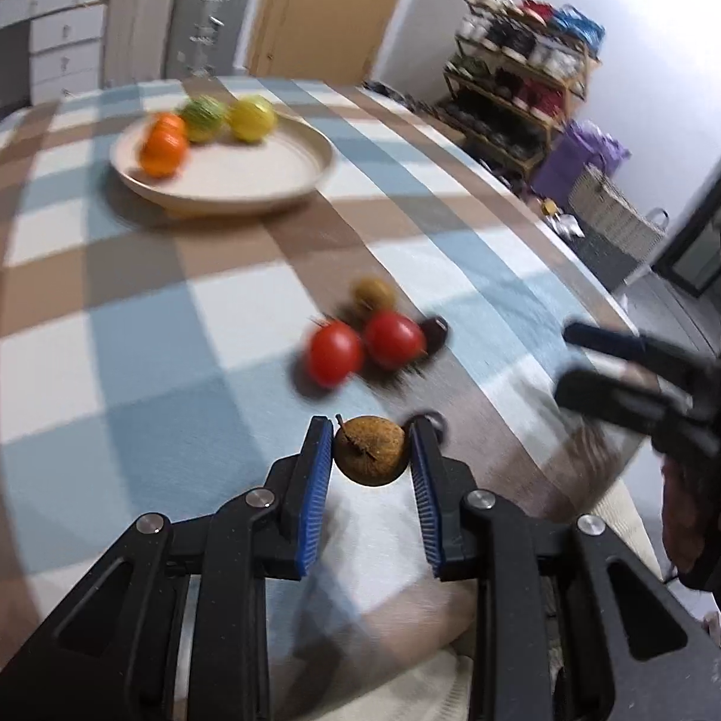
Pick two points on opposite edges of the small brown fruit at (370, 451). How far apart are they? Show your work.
Physical span ~ 2.4 cm
Endpoints: (370, 415), (370, 487)
Apparent span = 487 - 415 = 72 px
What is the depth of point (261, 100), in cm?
29.0
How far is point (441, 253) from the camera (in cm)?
29.0
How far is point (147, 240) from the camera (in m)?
0.20
